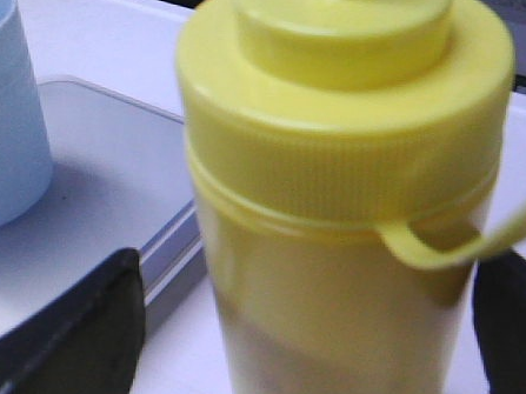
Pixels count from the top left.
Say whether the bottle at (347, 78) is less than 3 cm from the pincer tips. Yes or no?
no
